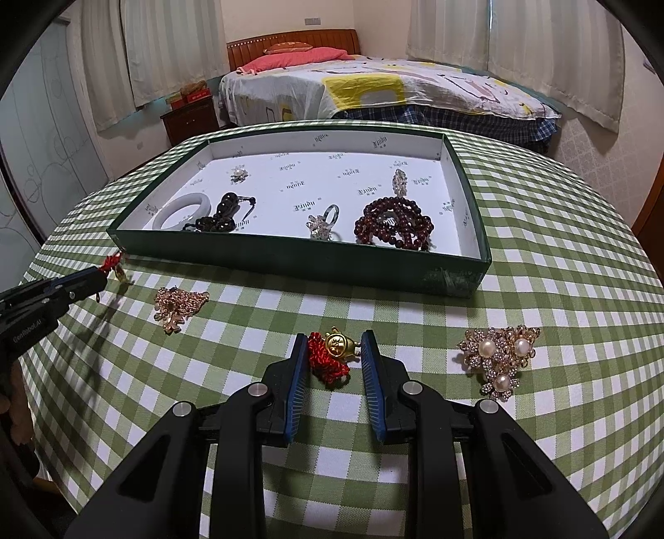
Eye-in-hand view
How far into the scene is the surface at (414,314), counting from the camera? [meters]
Approx. 0.141 meters.

distance from camera to the surface at (352,195)? [meters]
Approx. 0.220 meters.

Answer this for the image: the surface at (137,266) closer to the camera than the surface at (469,389)? (yes/no)
No.

Estimate the camera's range to the surface at (182,108). [meters]
Approx. 1.423 meters.

Would the surface at (379,229) be more than 0.1 meters from the camera in this shot? (yes/no)
Yes.

Find out if the surface at (398,225) is farther than 0.3 meters from the camera
(yes/no)
No.

What is the Euclidean distance between the surface at (469,389) and the surface at (137,266)? [meters]
Approx. 0.279 meters.

